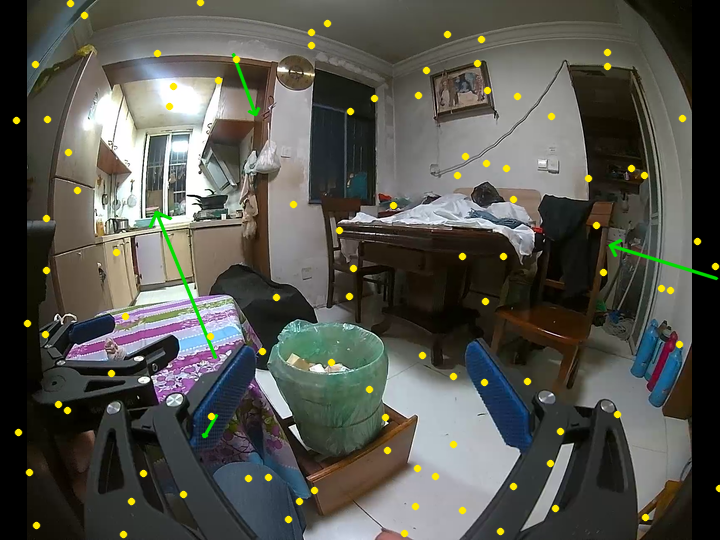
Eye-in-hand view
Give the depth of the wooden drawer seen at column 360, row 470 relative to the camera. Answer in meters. 0.50
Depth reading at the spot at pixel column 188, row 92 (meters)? 1.79
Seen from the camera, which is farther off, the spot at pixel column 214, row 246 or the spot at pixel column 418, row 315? spot at pixel column 214, row 246
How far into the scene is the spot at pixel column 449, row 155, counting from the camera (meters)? 1.95
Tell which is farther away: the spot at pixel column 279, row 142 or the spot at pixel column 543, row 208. spot at pixel column 279, row 142
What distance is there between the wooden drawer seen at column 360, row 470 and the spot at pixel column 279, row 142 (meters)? 2.00
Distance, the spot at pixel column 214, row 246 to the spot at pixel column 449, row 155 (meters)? 2.10
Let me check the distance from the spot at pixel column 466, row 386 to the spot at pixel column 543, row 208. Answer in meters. 0.98
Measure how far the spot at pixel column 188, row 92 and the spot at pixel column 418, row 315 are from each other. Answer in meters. 3.26
